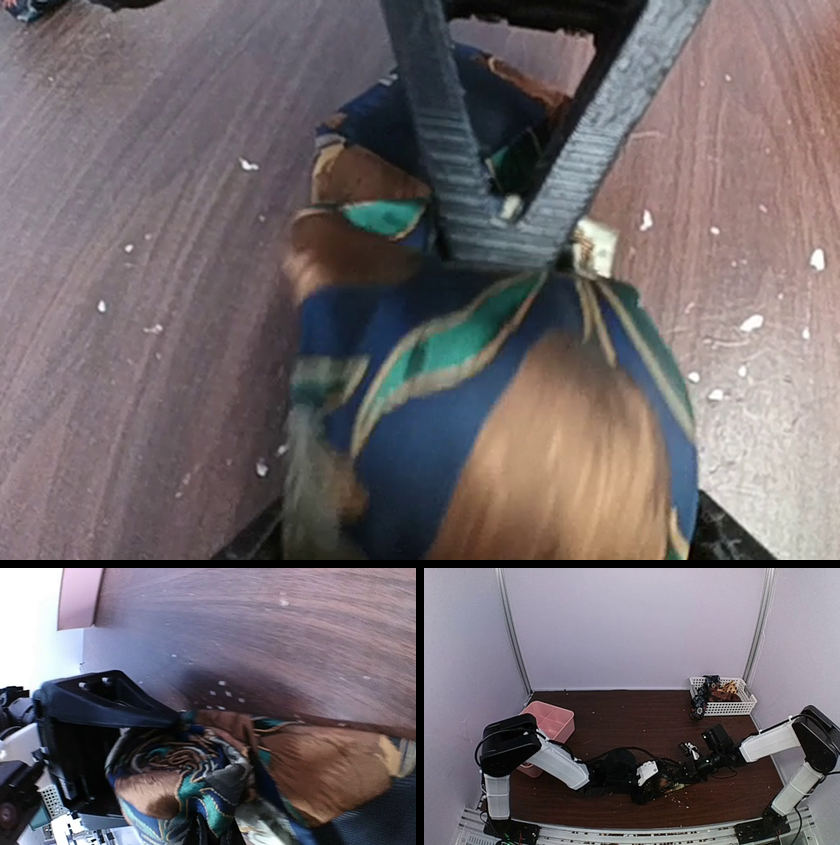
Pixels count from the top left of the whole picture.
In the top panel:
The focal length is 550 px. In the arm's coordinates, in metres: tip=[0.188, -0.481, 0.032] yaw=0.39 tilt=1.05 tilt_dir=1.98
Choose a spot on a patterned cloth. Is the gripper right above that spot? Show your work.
Patterned cloth: at (489, 434)
Where the gripper would land: (494, 522)
Offset right in the image ≈ 0.002 m
Offset up in the image ≈ 0.007 m
Image right, in the arm's axes = (cos(yaw), sin(yaw)) = (cos(0.39), sin(0.39)) = (0.925, 0.380)
Image up, in the arm's axes = (-sin(yaw), cos(yaw)) = (-0.380, 0.925)
Move = offset right · image right + offset up · image up = 0.002 · (0.925, 0.380) + 0.007 · (-0.380, 0.925) = (-0.001, 0.007) m
New position = tip + move = (0.188, -0.481) + (-0.001, 0.007) = (0.187, -0.474) m
Length of the move = √((-0.001)² + 0.007²) = 0.007 m
Lined up (within 0.02 m)? 0.007 < 0.02, so yes
